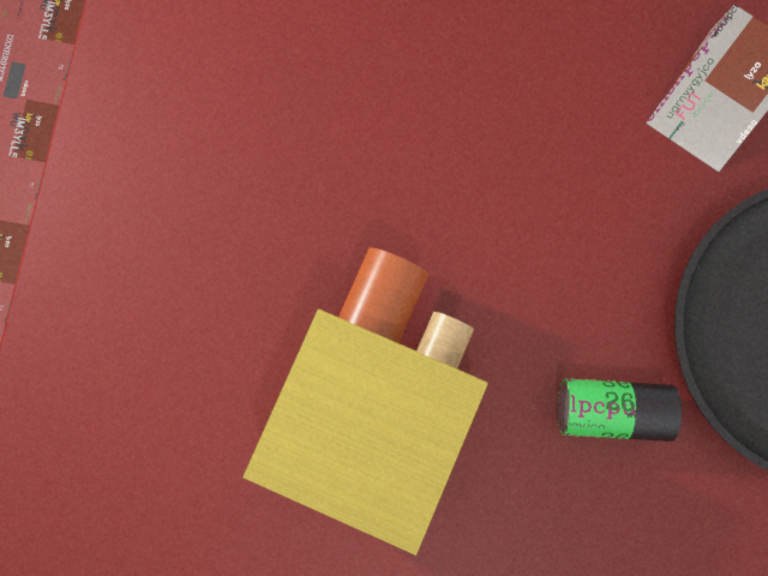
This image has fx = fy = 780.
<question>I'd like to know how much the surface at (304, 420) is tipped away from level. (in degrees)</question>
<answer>0</answer>
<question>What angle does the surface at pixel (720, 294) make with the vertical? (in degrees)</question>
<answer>90</answer>
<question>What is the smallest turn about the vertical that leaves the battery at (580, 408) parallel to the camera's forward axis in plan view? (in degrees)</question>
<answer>86</answer>
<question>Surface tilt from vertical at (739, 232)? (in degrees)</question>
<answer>65</answer>
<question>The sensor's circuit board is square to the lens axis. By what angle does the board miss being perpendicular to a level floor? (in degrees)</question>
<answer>84</answer>
